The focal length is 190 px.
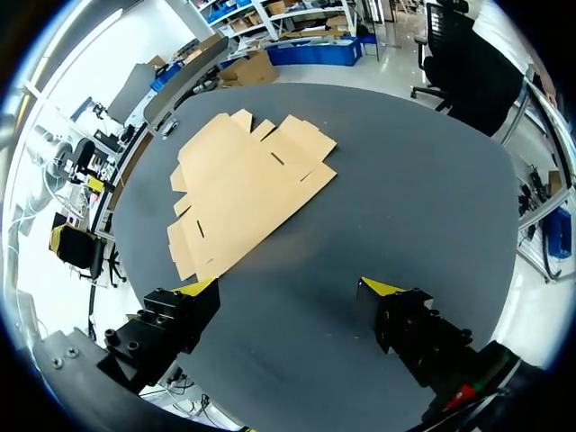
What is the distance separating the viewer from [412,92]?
108.1 centimetres

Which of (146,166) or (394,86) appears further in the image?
(394,86)

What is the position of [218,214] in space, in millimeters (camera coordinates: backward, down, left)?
(-328, -3, 130)

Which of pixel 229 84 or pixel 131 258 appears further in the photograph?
pixel 229 84

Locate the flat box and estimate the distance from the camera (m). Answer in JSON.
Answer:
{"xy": [244, 184], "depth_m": 0.331}

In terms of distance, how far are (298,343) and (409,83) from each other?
80.27 inches

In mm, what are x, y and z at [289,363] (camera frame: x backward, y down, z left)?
(-201, 199, 1)

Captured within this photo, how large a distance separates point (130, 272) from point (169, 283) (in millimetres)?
225

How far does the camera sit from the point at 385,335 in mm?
67

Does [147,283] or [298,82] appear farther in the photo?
[298,82]

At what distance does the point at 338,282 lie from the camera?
0.223 meters

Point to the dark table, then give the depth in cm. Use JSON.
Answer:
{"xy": [423, 189], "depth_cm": 22.2}

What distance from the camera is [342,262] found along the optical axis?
23.1 cm

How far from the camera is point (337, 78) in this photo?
4.797 feet

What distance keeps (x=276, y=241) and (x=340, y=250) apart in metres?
0.092

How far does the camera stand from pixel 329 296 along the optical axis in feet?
0.723

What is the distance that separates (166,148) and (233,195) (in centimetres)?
44.0

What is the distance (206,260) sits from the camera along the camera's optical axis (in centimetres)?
30.3

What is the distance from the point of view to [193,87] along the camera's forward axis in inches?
79.93
